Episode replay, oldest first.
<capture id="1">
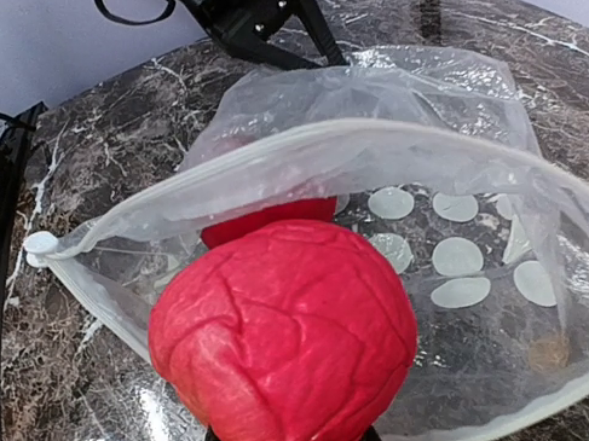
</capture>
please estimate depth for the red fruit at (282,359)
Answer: 78 mm
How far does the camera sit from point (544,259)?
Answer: 198 mm
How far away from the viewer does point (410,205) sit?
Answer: 254 mm
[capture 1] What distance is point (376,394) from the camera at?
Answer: 83 mm
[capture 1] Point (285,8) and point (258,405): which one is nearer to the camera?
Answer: Point (258,405)
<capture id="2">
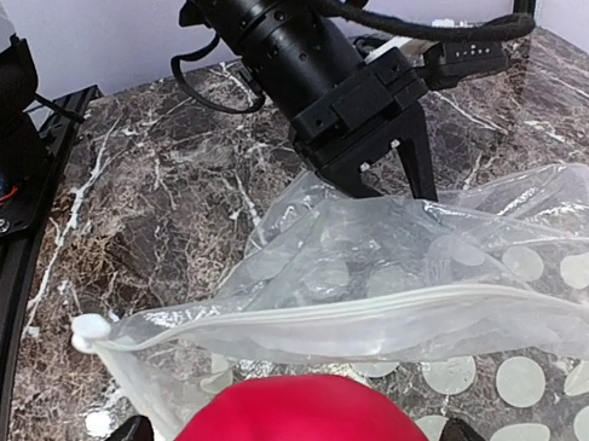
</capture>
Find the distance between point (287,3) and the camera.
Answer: 199 mm
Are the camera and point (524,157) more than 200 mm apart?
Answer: Yes
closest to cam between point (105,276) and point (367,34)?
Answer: Point (105,276)
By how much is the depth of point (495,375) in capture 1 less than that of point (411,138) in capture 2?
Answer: 49 mm
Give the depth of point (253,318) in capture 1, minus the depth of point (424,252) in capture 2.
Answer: -158 mm
